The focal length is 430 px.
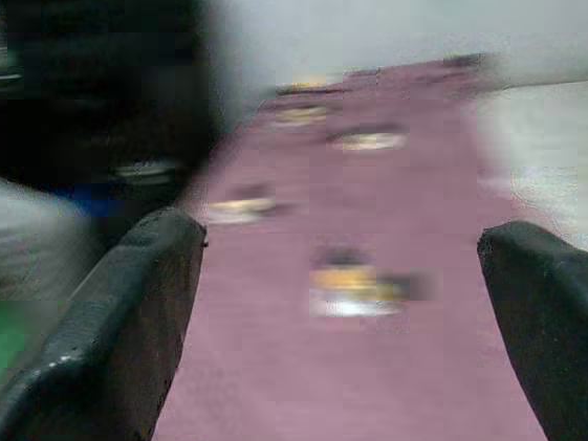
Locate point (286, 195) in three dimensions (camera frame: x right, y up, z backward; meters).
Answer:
(-0.013, 0.045, -0.779)

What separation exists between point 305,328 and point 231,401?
0.379ft

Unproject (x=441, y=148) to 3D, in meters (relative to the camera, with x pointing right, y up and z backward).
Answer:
(0.295, 0.144, -0.843)

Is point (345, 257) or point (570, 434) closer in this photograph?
point (570, 434)

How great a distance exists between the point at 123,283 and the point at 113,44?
0.980m

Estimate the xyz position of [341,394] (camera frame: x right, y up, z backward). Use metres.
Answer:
(0.045, -0.164, -0.406)

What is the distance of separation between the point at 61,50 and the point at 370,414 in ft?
3.186

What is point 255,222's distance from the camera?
719 millimetres

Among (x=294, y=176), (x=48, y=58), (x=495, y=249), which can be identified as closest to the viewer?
(x=495, y=249)

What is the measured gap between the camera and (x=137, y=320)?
0.066m

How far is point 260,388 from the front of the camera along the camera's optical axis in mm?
432

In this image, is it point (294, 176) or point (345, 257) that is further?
point (294, 176)

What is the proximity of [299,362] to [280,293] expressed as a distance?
118 mm

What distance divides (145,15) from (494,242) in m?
0.952

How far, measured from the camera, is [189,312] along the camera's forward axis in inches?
3.79

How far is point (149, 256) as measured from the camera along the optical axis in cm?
7.5

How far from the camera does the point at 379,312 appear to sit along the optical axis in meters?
0.491

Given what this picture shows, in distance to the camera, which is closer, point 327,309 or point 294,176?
point 327,309

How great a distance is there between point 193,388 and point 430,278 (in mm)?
301

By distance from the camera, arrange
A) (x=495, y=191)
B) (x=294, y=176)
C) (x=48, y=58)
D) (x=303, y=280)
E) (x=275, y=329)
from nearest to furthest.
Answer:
(x=275, y=329) → (x=303, y=280) → (x=495, y=191) → (x=294, y=176) → (x=48, y=58)

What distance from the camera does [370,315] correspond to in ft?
1.602

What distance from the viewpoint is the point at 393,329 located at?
0.464 metres

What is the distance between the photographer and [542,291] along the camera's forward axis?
0.245 feet
